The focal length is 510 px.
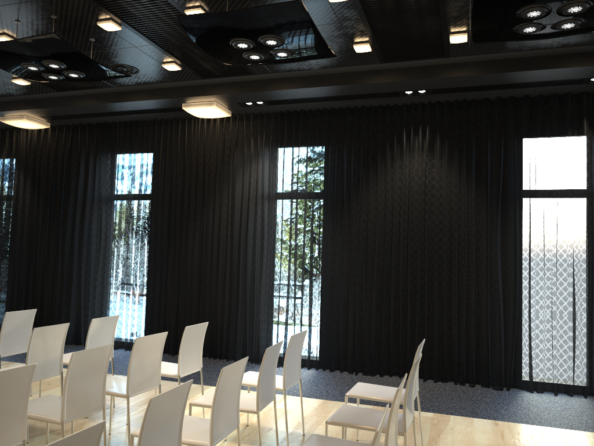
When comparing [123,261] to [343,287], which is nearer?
[343,287]

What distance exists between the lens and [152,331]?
7506 millimetres

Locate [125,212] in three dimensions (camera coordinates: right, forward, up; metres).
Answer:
(-2.58, 7.73, 0.16)

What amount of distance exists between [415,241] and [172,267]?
135 inches

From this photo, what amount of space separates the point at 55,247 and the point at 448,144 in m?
6.18

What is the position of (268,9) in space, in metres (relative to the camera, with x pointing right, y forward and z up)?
(-0.21, 3.87, 1.60)

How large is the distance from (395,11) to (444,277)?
317 cm

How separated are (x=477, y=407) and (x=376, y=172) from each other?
9.92 feet

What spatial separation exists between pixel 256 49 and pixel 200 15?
0.59 metres

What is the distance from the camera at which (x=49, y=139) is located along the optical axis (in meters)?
8.31

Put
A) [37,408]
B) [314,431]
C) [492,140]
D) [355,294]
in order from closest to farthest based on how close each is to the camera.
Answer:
1. [37,408]
2. [314,431]
3. [492,140]
4. [355,294]

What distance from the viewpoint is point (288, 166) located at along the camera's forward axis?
23.1ft

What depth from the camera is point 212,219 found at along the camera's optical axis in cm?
741

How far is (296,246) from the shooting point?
6821mm

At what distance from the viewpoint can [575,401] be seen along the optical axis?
221 inches

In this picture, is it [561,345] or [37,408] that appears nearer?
[37,408]

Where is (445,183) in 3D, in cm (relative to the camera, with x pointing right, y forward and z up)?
(182, 633, 49)

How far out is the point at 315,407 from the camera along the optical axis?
508cm

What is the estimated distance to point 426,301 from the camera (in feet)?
20.6

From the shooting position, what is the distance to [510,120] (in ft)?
20.2

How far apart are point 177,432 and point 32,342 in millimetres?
2126

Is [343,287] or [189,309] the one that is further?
[189,309]

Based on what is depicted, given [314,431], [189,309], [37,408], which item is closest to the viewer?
[37,408]
